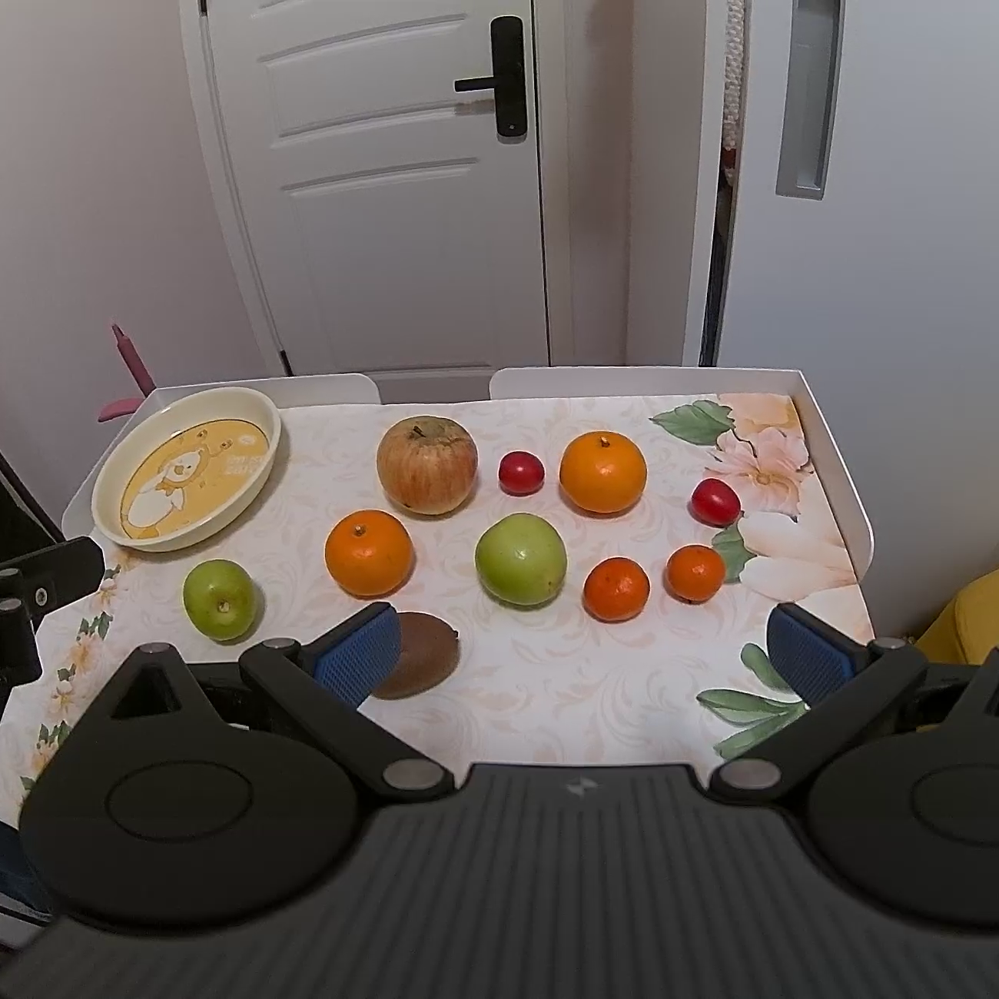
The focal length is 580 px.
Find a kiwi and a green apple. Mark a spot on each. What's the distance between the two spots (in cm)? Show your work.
Kiwi: at (428, 639), depth ≈ 30.3 cm
Green apple: at (518, 556), depth ≈ 33.0 cm
Offset across the image ≈ 6.6 cm
Depth offset = 33.0 − 30.3 = 2.7 cm
Total distance = √(offset across the image² + depth offset²) = √(6.6² + 2.7²) = 7.1 cm
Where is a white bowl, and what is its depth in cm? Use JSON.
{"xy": [168, 487], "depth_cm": 42.2}
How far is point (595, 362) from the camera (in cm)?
149.2
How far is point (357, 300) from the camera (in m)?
1.340
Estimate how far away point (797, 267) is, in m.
0.481
